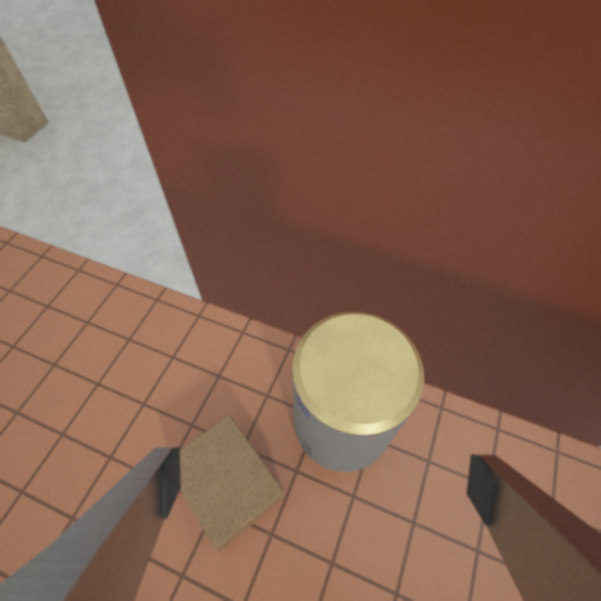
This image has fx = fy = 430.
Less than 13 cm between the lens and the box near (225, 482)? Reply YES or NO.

NO

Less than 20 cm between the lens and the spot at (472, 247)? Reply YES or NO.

NO

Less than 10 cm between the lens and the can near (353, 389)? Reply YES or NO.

NO

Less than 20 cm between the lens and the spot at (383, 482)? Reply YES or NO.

NO

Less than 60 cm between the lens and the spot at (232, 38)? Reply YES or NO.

YES

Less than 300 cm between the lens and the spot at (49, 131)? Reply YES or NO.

YES

